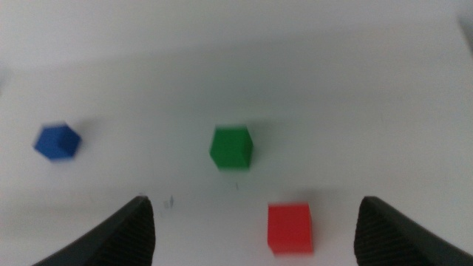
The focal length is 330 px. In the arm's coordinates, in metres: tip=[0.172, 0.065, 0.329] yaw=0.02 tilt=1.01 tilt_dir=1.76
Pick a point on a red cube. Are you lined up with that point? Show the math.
Red cube: pixel (290, 228)
Spot straight below the gripper: below the picture
Gap right in the picture ≈ -0.015 m
Gap up in the picture ≈ 0.100 m
Picture right, in the arm's axes = (cos(yaw), sin(yaw)) = (cos(0.02), sin(0.02)) = (1.000, 0.020)
Picture up, in the arm's axes = (-sin(yaw), cos(yaw)) = (-0.020, 1.000)
Move = gap right × picture right + gap up × picture up = -0.015 × (1.000, 0.020) + 0.100 × (-0.020, 1.000) = (-0.017, 0.100) m
Goal = tip + move = (0.172, 0.065) + (-0.017, 0.100) = (0.155, 0.165) m
Length of the move = √((-0.017)² + 0.100²) = 0.101 m
Lined up (within 0.02 m)? 0.101 ≥ 0.02, so no
